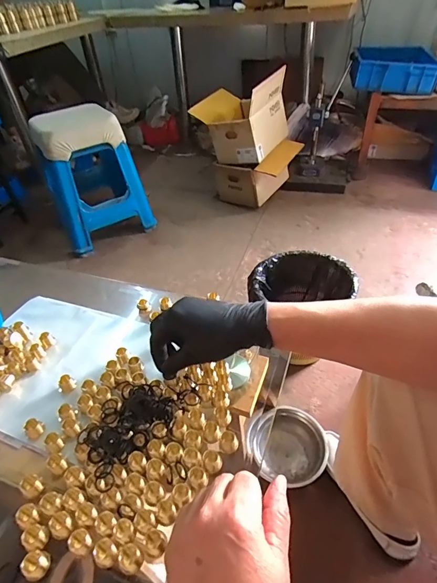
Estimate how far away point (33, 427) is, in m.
0.41
